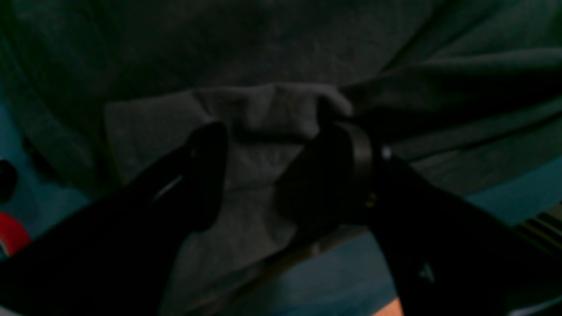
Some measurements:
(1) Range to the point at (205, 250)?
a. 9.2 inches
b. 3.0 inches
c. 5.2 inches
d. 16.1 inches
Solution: c
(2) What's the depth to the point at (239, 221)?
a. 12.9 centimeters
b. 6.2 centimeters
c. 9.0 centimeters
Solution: a
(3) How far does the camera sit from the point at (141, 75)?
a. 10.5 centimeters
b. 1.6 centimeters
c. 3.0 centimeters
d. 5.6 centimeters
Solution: a
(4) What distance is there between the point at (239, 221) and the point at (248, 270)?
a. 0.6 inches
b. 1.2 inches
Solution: b
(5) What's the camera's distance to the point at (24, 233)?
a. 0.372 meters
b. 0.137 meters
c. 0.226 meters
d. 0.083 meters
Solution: b
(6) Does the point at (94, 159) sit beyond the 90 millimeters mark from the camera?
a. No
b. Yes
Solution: b
